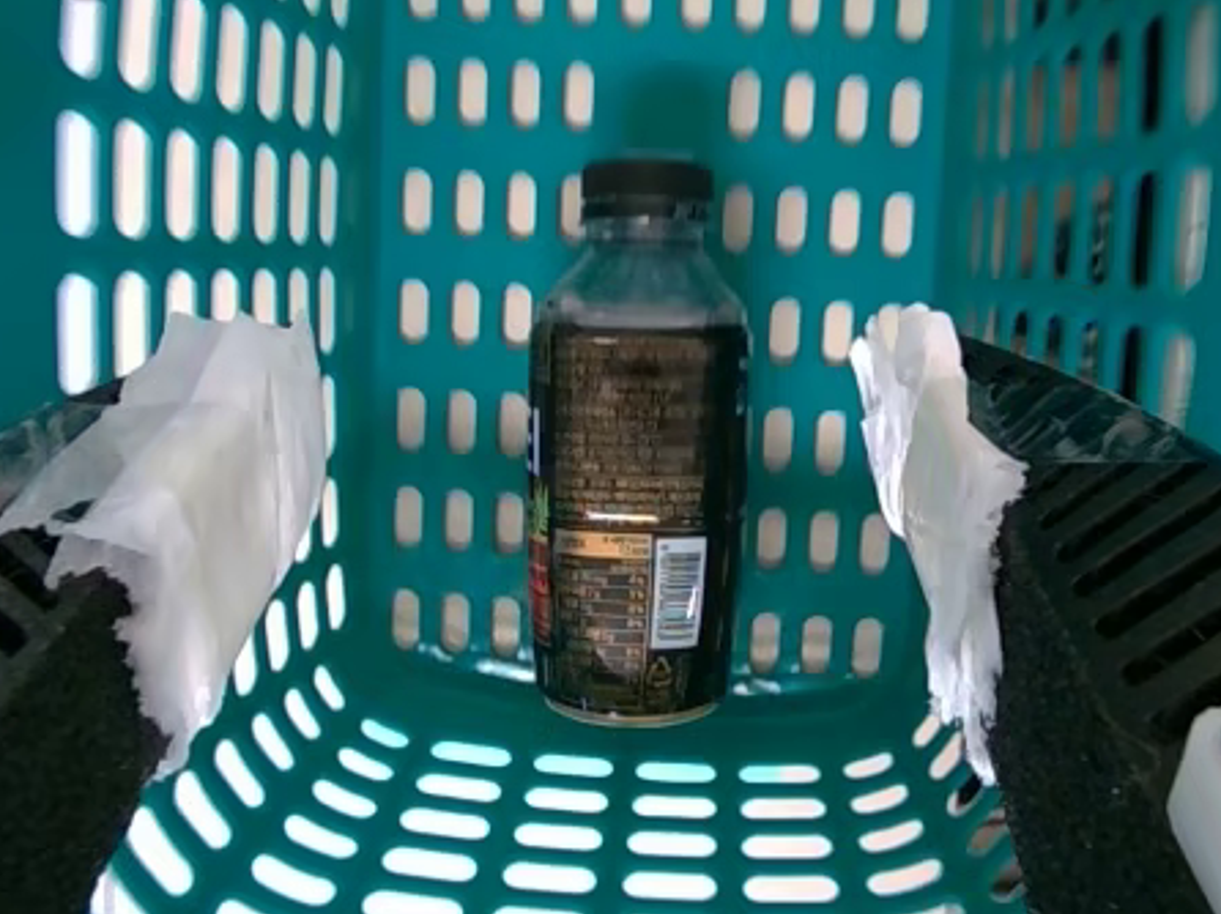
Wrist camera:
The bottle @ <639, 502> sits 30.0 cm from the camera.
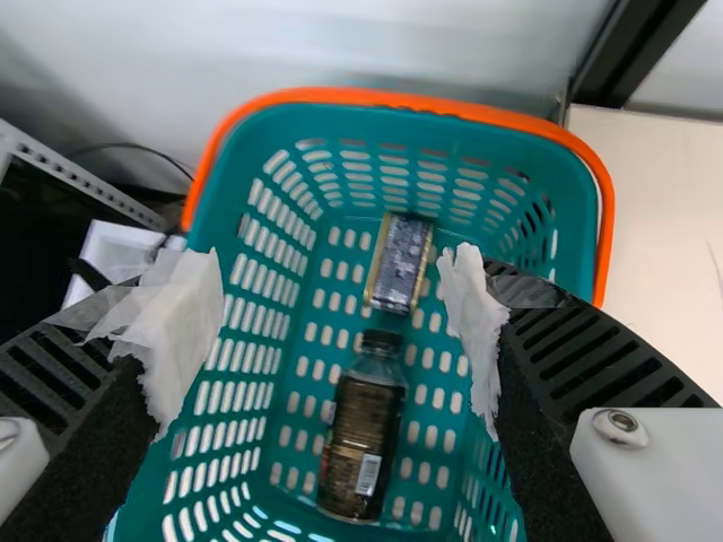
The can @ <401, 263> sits 42.9 cm from the camera.
